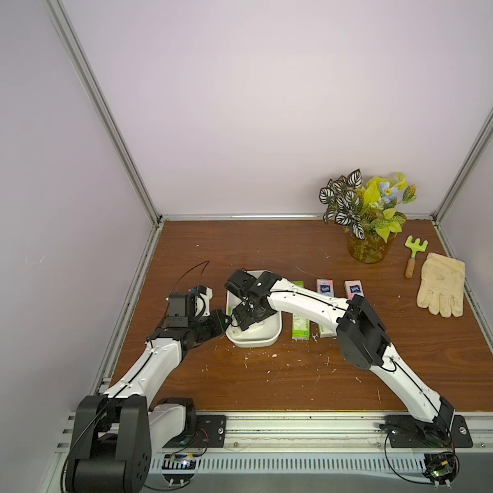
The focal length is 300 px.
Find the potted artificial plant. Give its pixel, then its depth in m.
(370, 215), 0.930 m
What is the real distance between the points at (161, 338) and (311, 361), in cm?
43.9
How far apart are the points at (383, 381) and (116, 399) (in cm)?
50.9
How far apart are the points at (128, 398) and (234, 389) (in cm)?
43.7
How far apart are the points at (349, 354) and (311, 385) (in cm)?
28.9
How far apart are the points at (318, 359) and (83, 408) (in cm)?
60.0
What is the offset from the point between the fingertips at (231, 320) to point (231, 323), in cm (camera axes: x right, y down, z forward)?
0.2, 0.4, -2.3
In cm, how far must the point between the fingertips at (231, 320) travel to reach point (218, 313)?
10.6
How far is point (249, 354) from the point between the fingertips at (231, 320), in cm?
11.2
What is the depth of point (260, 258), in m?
1.118
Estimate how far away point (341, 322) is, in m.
0.568
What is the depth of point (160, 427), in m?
0.549
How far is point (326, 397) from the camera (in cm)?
80.4
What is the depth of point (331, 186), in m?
0.966
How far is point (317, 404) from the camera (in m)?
0.794
